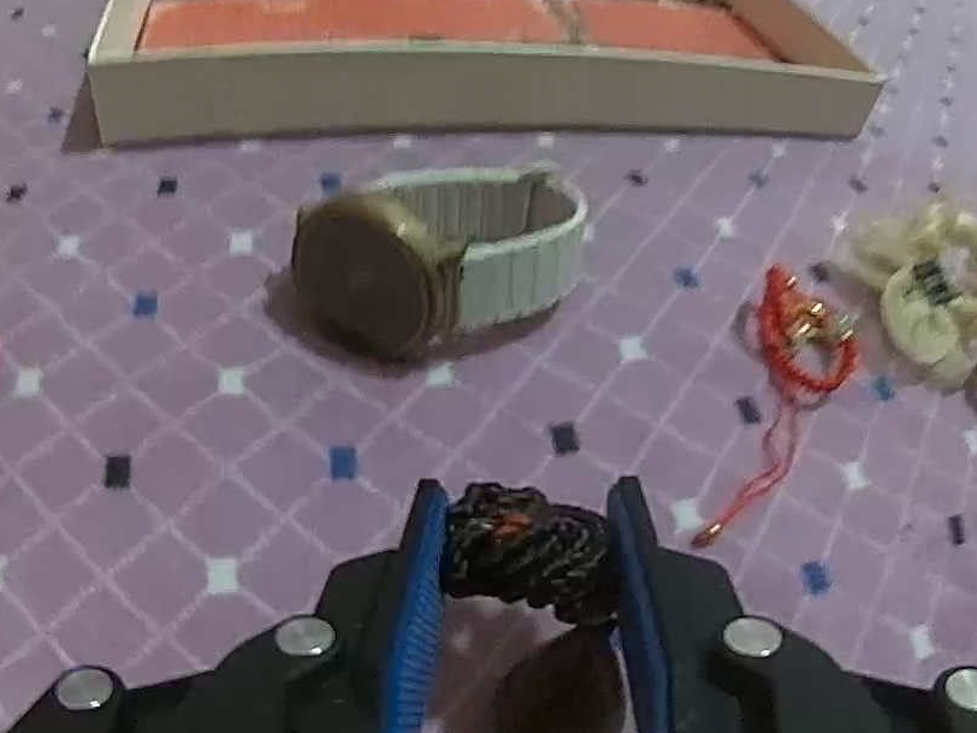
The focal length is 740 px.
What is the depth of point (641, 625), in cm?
8.1
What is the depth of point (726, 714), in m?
0.07
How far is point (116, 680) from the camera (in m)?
0.06
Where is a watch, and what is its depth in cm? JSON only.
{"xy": [412, 260], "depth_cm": 16.8}
